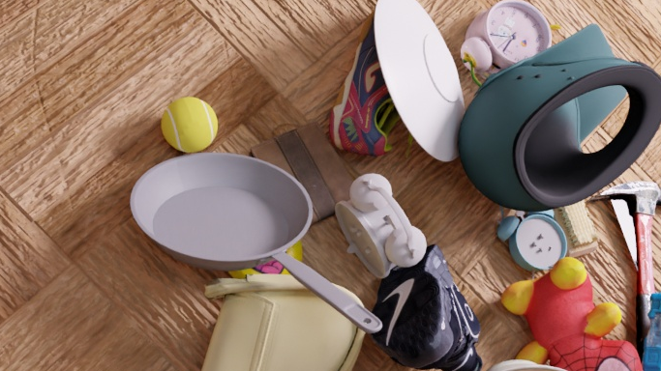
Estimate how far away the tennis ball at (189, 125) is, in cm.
105.1
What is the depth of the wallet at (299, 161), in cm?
110.2
